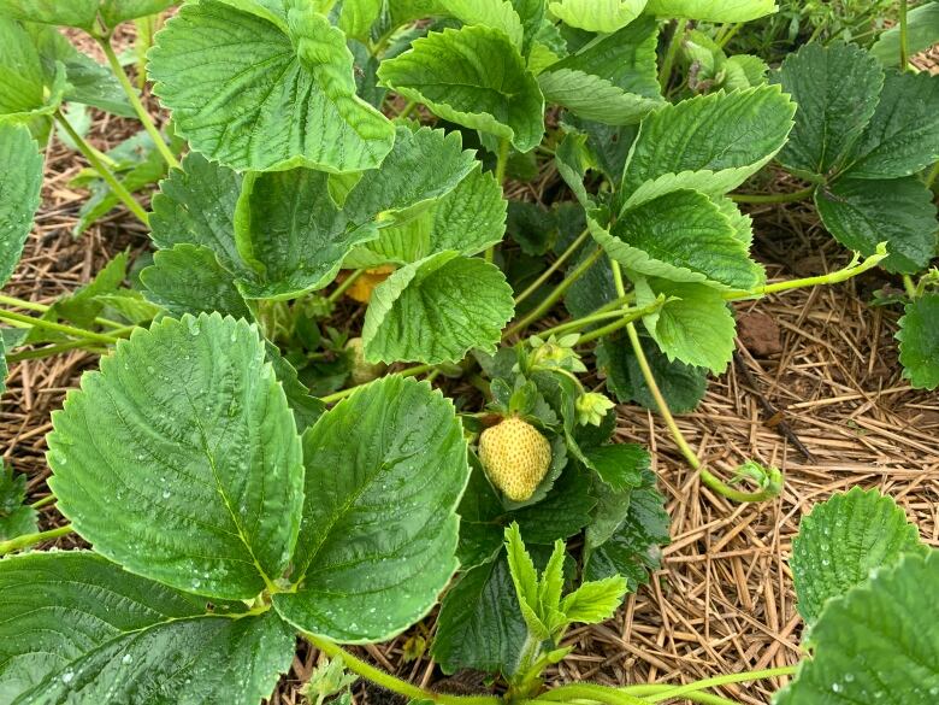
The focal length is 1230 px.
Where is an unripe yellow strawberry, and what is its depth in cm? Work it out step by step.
Location: (514, 457)
Opposite edges: (503, 421), (527, 498)
Size in pixels = √((527 - 503)² + (498 - 421)²) = 81 px
Real size ≈ 2.6 cm
Depth = focal length · real size / size in pixels = 1230 · 2.6 / 81 = 39.5 cm
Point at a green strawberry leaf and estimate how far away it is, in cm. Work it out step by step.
Location: (184, 458)
Opposite edges: (141, 330), (228, 598)
Size in pixels = √((228 - 141)² + (598 - 330)²) = 282 px
Real size ≈ 7.7 cm
Depth = focal length · real size / size in pixels = 1230 · 7.7 / 282 = 33.6 cm
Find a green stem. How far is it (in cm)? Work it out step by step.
Location: (679, 436)
Opposite edges: (614, 263), (739, 501)
Size in pixels = √((739 - 614)² + (501 - 263)²) = 269 px
Real size ≈ 9.6 cm
Depth = focal length · real size / size in pixels = 1230 · 9.6 / 269 = 43.9 cm
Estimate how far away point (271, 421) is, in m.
0.332
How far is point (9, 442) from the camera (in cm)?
47.6
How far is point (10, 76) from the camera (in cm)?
43.3
